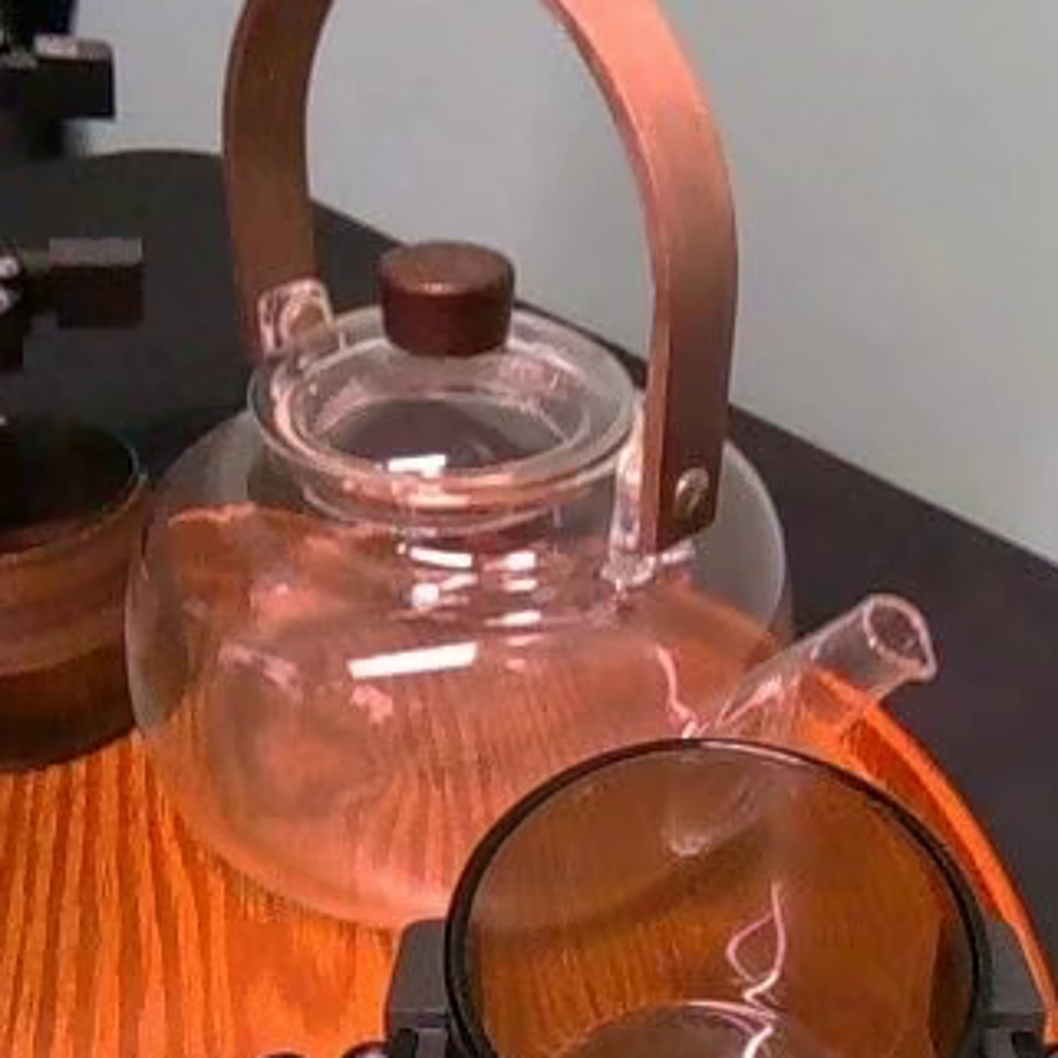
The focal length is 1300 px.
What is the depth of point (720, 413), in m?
0.23
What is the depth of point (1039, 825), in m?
0.31
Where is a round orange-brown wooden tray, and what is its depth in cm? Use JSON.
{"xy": [44, 924], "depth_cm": 26.0}
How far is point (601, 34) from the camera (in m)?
0.20
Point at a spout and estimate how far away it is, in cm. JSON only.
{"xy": [812, 687], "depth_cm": 22.5}
